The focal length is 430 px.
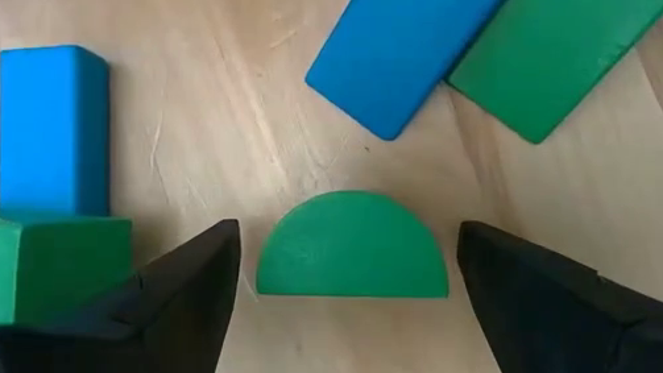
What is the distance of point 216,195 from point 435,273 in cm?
6.3

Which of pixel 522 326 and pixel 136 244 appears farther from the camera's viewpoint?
pixel 136 244

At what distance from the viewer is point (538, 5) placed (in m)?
0.100

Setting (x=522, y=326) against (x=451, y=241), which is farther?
(x=451, y=241)

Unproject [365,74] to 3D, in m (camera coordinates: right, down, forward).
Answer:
(0.009, -0.029, 0.110)

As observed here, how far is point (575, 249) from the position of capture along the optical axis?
11.0cm

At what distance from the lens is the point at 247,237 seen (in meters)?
0.118

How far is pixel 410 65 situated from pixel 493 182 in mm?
37

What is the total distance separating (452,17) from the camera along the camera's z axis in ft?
0.325

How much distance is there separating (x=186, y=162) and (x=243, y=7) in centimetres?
4.7

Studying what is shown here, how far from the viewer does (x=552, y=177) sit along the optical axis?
0.111 m

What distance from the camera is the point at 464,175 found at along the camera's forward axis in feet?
0.369

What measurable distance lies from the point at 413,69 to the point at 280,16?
41 mm

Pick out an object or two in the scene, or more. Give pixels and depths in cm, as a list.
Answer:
- green half-round block (353, 249): 9.0 cm

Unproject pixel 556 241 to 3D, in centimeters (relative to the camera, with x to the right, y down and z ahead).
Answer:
(5.7, 1.4, 11.0)

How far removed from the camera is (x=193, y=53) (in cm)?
12.0

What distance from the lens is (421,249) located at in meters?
0.090
